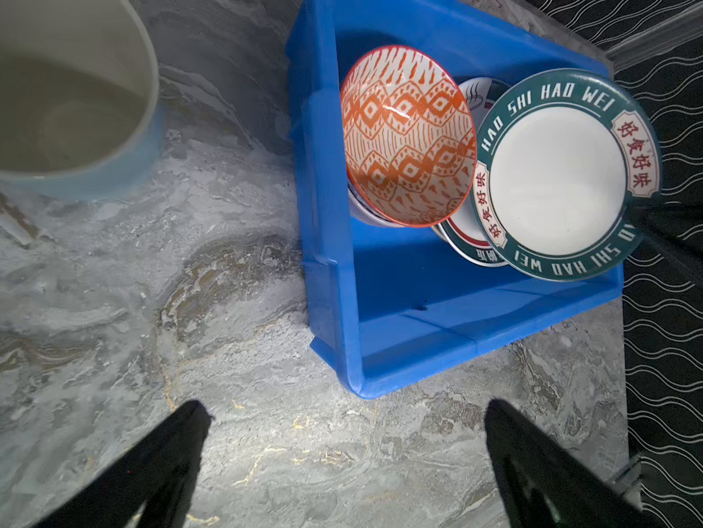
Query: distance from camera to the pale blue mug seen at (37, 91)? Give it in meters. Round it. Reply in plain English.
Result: The pale blue mug seen at (37, 91) appears at a camera distance of 0.17 meters.
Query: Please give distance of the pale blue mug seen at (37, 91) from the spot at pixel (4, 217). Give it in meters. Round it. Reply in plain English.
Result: Taking depth into account, the pale blue mug seen at (37, 91) and the spot at pixel (4, 217) are 0.07 meters apart.
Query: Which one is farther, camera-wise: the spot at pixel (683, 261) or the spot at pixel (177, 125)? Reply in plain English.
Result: In terms of distance to the camera, between the spot at pixel (683, 261) and the spot at pixel (177, 125) the larger belongs to the spot at pixel (683, 261).
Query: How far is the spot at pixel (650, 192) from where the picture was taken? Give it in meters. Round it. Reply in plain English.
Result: The range from the camera to the spot at pixel (650, 192) is 0.28 meters.
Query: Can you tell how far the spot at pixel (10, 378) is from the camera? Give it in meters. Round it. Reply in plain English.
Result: The camera is separated from the spot at pixel (10, 378) by 0.17 meters.
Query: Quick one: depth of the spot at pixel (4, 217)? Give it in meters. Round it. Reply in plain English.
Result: Along the camera's viewing axis, the spot at pixel (4, 217) is 0.17 meters out.
